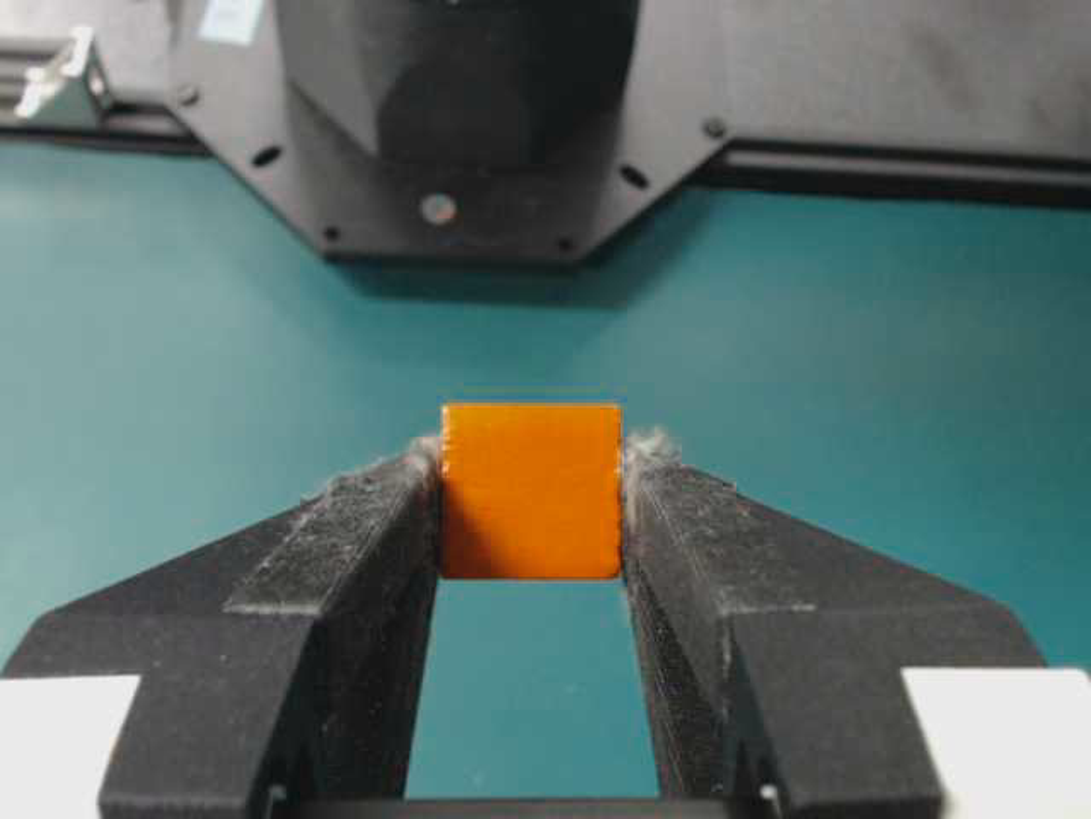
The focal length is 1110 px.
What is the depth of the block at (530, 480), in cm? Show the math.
Real size ≈ 2.5 cm
Edges: (530, 403), (530, 579)
Apparent size = 579 - 403 = 176 px
Depth = focal length × real size / apparent size = 1110 × 2.5 / 176 = 15.8 cm
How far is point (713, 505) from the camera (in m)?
0.123
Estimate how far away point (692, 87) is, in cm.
37.4
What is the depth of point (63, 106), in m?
0.350
